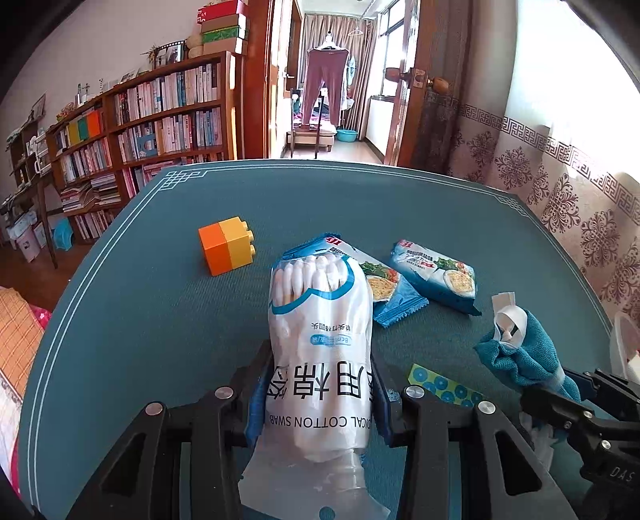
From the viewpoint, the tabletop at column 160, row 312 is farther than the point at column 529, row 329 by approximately 0.065 meters.
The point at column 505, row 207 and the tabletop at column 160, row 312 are 0.563 meters apart.
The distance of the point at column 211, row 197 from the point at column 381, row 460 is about 0.337 meters.
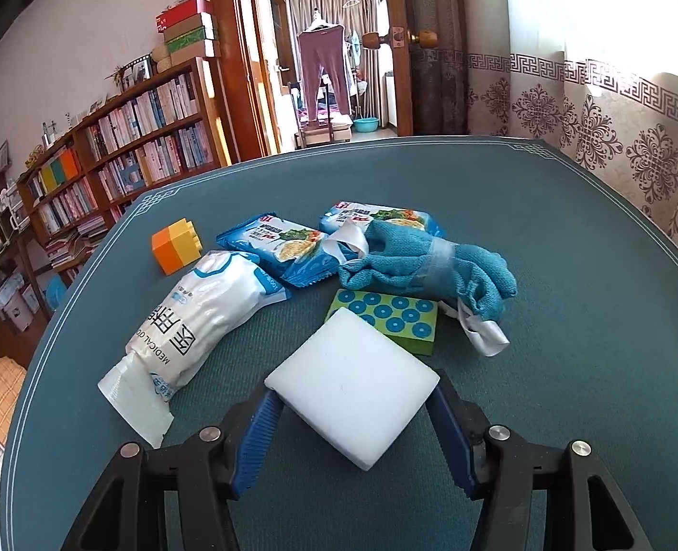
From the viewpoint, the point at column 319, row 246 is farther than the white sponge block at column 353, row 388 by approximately 0.110 meters.
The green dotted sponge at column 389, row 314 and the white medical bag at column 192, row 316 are 0.109 meters apart.
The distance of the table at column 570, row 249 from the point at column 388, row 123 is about 4.265 meters.
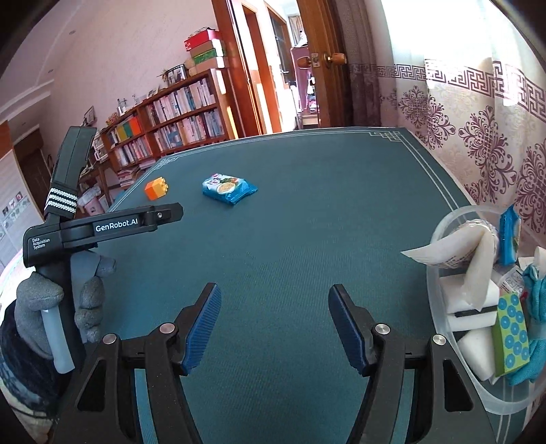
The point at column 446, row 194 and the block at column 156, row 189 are 0.530 meters apart.
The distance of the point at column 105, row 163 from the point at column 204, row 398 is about 2.666 meters.
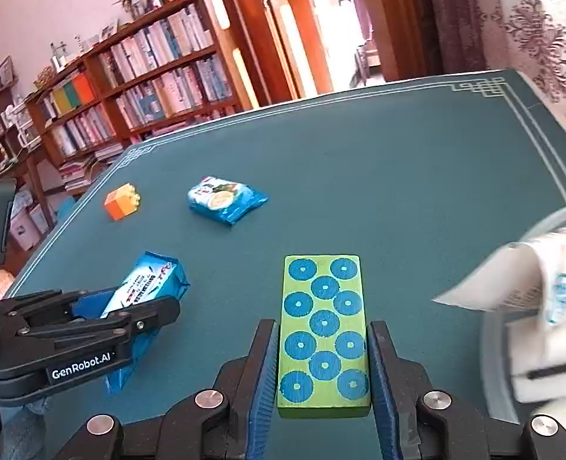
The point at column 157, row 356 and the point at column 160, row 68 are 1.603 meters apart.
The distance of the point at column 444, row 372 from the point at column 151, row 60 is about 1.798 meters.
